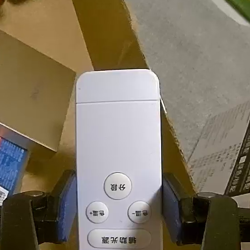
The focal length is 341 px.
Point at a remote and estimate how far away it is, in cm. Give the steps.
Location: (118, 148)
Edges: (76, 172), (161, 170)
Size in the image = √((161 - 76)² + (172 - 170)²) = 85 px
Physical size ≈ 3.4 cm
Depth = focal length × physical size / size in the image = 341 × 3.4 / 85 = 13.6 cm
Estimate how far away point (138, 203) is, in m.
0.131
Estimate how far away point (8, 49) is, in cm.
22.4
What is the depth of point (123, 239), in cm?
12.8
